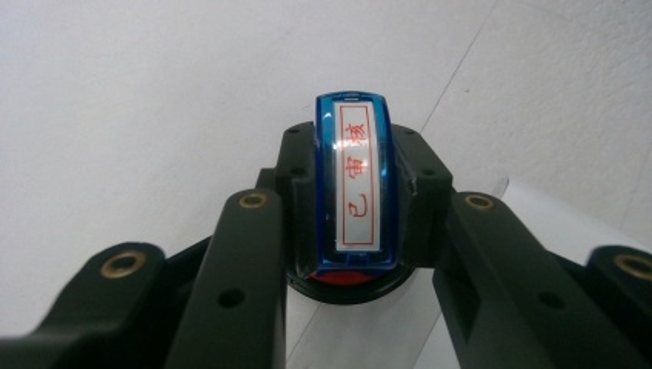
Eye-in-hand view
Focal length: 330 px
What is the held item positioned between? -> It is between the two black fingers of the gripper.
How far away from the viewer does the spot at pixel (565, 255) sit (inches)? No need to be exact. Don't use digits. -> Five inches
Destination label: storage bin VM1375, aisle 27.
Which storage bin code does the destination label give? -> The label gives storage bin VM1375.
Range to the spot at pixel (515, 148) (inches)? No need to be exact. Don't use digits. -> Six inches
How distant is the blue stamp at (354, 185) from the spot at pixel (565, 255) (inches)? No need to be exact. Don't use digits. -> Four inches
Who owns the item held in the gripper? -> I can't tell who owns it from the photo.
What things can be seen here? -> There is a black gripper, a blue stamp-like item with a label, a round black and red object, and a pale surface.
